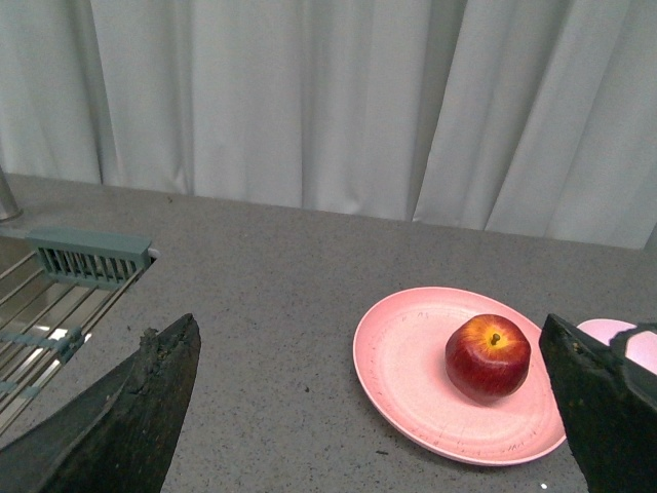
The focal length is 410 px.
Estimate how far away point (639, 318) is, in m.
0.545
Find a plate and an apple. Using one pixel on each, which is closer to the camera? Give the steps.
Plate: at (404, 331), depth: about 49.0 cm
Apple: at (489, 349), depth: about 38.1 cm
Compare the depths: 38.1 < 49.0
Answer: apple
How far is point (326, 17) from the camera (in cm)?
58.0
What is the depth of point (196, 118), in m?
0.691
